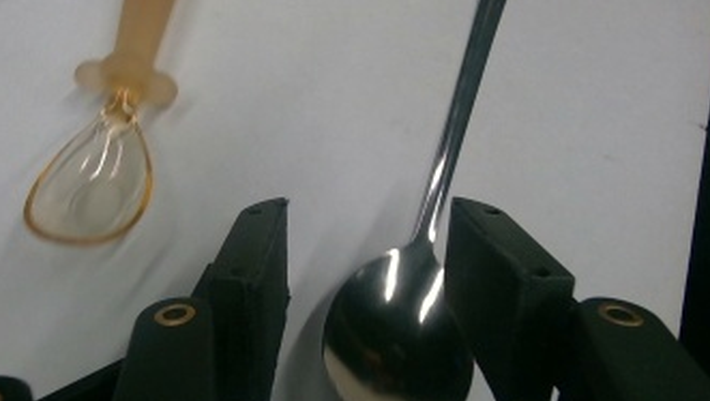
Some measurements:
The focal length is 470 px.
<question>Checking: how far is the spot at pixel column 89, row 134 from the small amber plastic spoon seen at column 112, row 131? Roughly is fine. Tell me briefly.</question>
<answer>~9 mm</answer>
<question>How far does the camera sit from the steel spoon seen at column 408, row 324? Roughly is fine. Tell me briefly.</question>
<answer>Its depth is about 101 mm.</answer>
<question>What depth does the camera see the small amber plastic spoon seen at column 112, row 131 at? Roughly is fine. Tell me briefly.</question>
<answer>That's 125 mm.</answer>
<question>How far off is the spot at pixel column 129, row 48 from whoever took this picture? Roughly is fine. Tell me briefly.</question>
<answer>Around 131 mm.</answer>
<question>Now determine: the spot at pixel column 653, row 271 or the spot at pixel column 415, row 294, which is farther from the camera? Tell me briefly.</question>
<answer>The spot at pixel column 653, row 271 is further away.</answer>
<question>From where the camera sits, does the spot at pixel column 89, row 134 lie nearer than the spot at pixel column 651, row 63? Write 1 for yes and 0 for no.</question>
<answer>1</answer>
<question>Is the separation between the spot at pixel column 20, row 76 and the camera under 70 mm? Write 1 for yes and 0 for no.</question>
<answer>0</answer>
